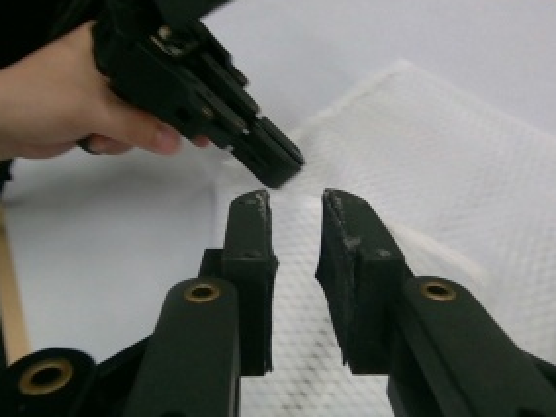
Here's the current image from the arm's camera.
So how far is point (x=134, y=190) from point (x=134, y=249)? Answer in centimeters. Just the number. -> 5.8
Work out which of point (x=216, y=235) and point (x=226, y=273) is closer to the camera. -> point (x=226, y=273)
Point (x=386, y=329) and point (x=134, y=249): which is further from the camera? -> point (x=134, y=249)
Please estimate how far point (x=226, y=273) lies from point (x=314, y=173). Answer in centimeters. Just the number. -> 24.0
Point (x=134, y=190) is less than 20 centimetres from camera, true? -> no
